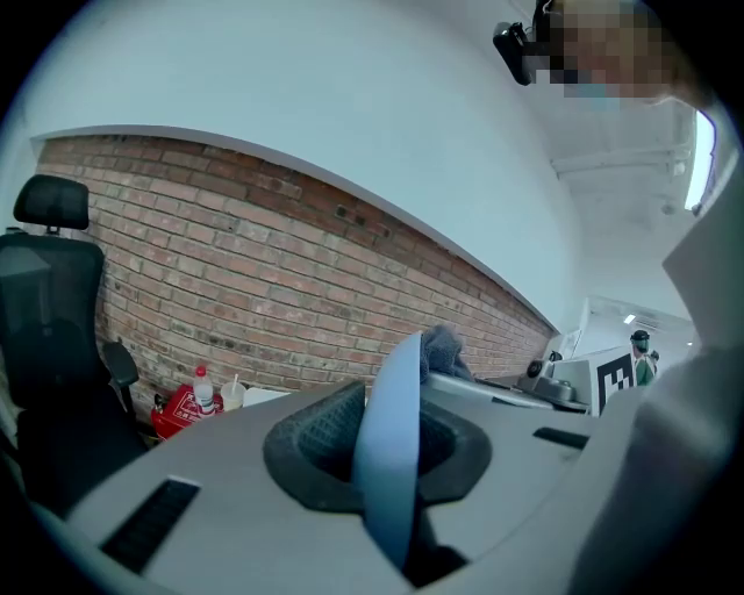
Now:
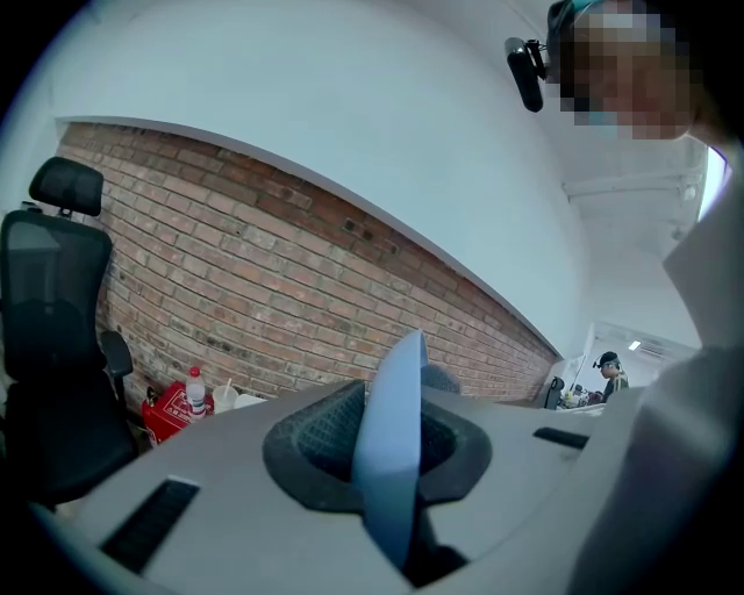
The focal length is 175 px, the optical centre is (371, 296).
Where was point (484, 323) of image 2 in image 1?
[480, 301]
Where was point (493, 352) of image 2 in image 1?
[490, 329]
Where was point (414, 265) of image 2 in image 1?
[408, 247]
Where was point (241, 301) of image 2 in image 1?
[240, 296]
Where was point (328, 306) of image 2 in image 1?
[326, 293]
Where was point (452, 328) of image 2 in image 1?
[449, 307]
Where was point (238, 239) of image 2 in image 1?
[232, 235]
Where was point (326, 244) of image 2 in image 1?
[319, 232]
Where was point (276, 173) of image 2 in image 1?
[264, 165]
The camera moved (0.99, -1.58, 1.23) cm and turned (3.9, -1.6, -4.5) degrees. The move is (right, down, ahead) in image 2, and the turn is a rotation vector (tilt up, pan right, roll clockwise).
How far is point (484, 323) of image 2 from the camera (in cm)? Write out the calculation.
In image 1: (480, 301)
Lens distortion: too large to triangulate
Depth ~ 97.5 cm
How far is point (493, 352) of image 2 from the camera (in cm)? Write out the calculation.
In image 1: (490, 329)
Lens distortion: too large to triangulate
Depth ~ 107.8 cm
